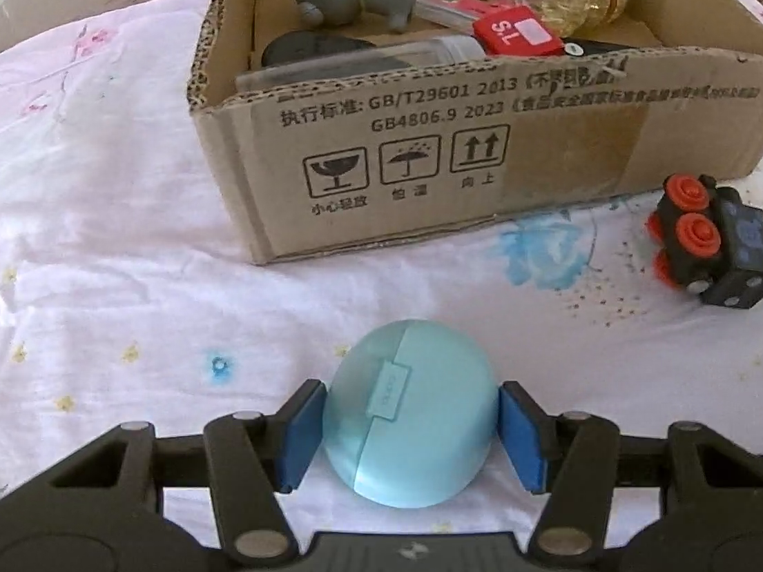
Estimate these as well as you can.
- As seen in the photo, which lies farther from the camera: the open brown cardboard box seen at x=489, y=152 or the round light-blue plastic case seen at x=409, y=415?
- The open brown cardboard box is more distant.
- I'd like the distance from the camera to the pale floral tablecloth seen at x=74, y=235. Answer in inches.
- Close to 7.5 inches.
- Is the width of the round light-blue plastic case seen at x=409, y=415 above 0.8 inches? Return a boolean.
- True
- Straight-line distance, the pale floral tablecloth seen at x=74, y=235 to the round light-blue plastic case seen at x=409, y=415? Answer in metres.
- About 0.168 metres.
